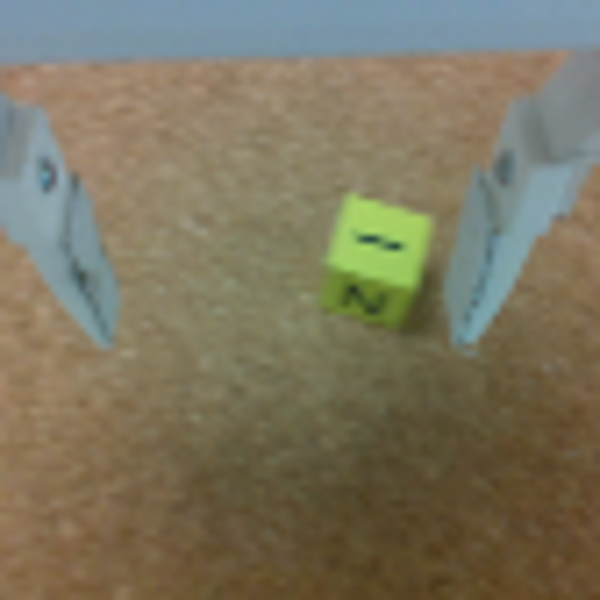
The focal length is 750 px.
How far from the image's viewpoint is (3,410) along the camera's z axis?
0.28m

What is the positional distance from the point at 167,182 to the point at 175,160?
0.01 meters

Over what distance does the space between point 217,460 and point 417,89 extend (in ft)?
0.66

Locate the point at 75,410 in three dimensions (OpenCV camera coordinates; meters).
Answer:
(-0.086, 0.041, 0.278)

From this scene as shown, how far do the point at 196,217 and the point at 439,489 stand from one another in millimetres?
147

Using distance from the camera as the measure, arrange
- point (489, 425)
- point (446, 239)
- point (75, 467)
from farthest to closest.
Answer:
point (446, 239)
point (489, 425)
point (75, 467)

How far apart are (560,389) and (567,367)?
0.034 feet

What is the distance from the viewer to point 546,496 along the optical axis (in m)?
0.28

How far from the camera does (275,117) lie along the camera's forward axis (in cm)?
34.4

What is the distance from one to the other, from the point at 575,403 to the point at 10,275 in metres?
0.23

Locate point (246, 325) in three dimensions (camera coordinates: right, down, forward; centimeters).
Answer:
(-2.4, 1.0, 30.0)

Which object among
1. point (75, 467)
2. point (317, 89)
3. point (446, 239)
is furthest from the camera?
point (317, 89)

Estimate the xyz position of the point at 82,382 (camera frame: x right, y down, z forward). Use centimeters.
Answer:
(-8.4, 3.0, 28.3)

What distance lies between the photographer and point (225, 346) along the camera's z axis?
0.29 meters

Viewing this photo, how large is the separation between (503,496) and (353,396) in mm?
67

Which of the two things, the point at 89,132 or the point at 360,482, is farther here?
the point at 89,132

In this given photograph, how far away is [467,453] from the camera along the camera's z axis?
0.29m

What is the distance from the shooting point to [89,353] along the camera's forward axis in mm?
288

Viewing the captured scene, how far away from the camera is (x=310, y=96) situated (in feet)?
1.15

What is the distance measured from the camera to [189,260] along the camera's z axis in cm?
30.9

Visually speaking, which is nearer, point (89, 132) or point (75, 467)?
point (75, 467)

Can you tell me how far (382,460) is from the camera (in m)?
0.28
